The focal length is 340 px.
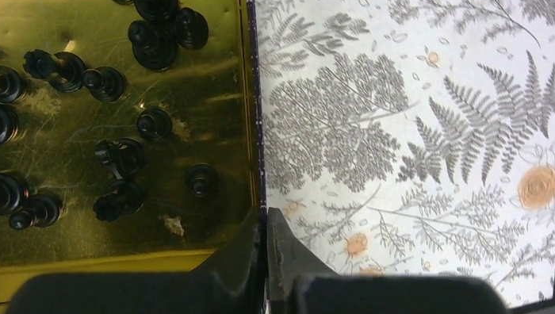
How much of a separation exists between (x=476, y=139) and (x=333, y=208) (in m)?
0.13

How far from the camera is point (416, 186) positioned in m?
0.29

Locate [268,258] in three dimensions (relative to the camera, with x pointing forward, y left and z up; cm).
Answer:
(9.1, 0.3, -2.7)

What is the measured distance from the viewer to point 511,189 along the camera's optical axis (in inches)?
12.10

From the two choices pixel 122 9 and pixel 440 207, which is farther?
pixel 440 207

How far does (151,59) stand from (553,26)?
308 mm

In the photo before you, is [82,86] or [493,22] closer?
[82,86]

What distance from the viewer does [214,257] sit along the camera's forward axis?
0.287 feet

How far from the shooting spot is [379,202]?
288 millimetres

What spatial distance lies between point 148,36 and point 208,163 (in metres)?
0.07

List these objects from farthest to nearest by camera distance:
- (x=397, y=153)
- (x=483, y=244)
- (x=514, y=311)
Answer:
(x=514, y=311), (x=483, y=244), (x=397, y=153)

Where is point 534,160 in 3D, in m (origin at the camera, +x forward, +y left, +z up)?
(0.305, -0.226, -0.003)

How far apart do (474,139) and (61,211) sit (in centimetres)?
30.5

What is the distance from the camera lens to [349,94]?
0.868ft

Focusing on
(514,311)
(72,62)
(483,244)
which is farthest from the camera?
(514,311)

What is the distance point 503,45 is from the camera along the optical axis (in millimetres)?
277

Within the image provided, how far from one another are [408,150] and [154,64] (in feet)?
0.67

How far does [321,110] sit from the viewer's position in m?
0.26

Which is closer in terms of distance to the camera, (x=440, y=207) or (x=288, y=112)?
(x=288, y=112)

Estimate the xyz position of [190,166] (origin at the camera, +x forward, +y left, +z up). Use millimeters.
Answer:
(187, 48, -6)

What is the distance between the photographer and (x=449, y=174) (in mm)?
293

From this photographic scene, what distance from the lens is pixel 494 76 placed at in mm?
281

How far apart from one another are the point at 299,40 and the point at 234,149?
10.8cm
